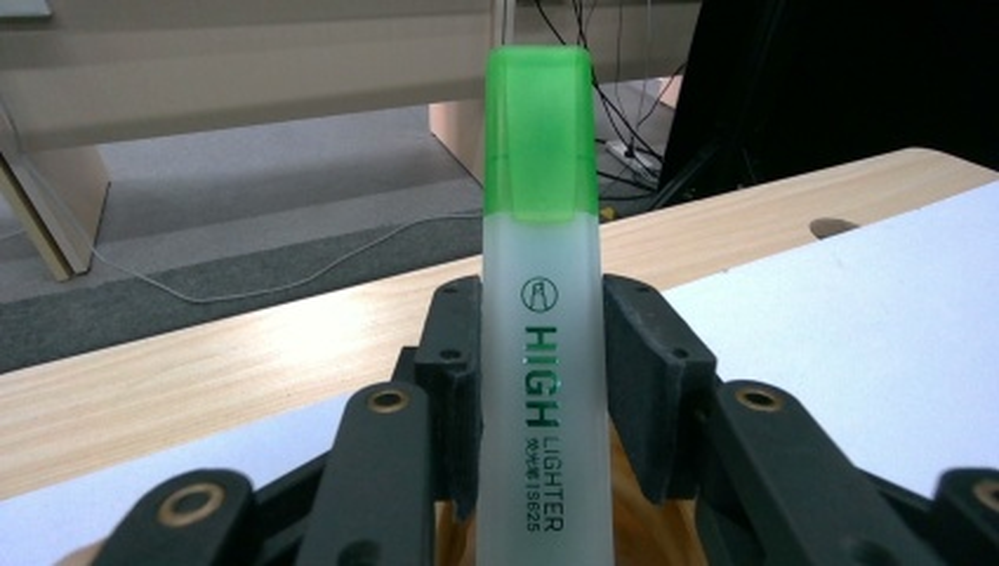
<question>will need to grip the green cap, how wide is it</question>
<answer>around 2.1 cm</answer>
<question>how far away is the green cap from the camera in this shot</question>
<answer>around 10.3 cm</answer>
